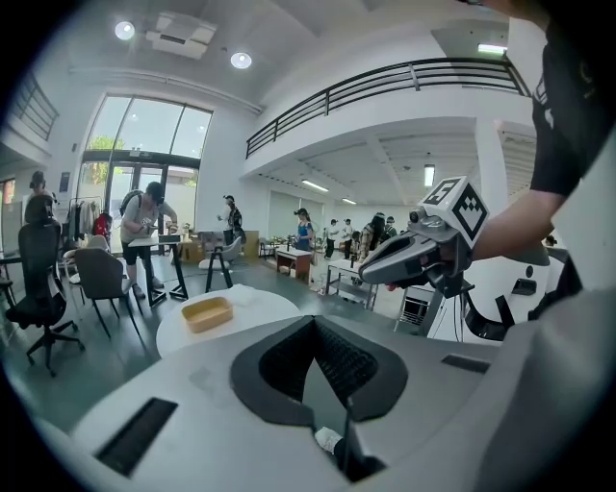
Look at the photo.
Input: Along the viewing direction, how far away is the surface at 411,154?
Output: The surface at 411,154 sits about 7.3 ft away.
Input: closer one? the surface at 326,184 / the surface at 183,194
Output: The surface at 183,194 is nearer the lens.
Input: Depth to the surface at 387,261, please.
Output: Estimated at 0.6 ft.
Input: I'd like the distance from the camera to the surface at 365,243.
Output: The depth is 7.8 ft.
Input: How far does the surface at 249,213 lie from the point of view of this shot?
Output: Looks like 15.0 ft.
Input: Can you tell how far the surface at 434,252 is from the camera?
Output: Looks like 0.5 ft.
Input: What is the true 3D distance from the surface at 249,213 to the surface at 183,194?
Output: Looks like 6.9 ft.
